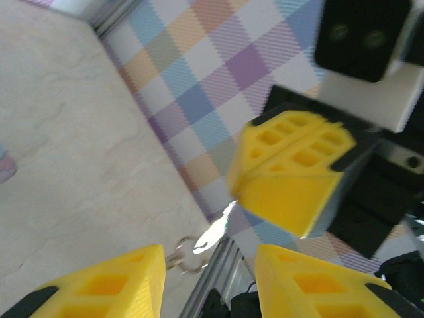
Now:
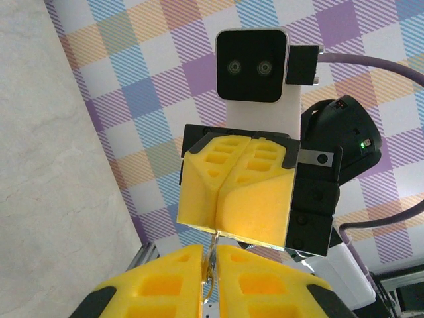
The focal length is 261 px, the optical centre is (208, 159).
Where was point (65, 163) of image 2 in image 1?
[138, 177]
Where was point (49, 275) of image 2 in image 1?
hidden
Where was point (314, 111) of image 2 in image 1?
moved
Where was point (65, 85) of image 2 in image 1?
[128, 110]
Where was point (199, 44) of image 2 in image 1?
[237, 39]
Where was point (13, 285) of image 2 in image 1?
hidden
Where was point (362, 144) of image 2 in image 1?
moved
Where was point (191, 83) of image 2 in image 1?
[237, 78]
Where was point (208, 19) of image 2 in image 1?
[241, 11]
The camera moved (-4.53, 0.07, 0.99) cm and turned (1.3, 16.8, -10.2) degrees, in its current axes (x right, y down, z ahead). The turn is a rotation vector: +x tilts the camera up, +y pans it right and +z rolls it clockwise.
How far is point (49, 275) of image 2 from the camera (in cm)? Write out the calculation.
In image 1: hidden, so can't triangulate
Estimated depth ≈ 38.2 cm
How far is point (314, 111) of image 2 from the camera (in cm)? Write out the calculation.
In image 1: it moved, so can't triangulate
Estimated depth ≈ 24.0 cm
